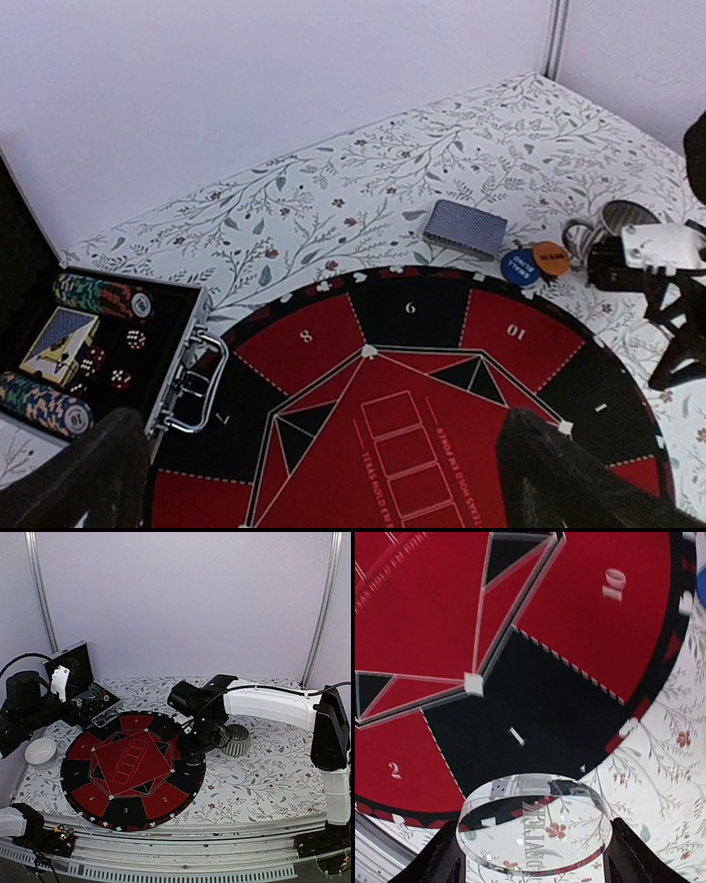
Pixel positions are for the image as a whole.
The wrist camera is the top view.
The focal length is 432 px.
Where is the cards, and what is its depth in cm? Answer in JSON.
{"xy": [466, 230], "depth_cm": 47.3}
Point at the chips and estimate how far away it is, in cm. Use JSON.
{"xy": [102, 296], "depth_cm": 42.2}
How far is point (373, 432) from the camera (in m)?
0.339
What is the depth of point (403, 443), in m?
0.328
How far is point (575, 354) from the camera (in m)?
0.366
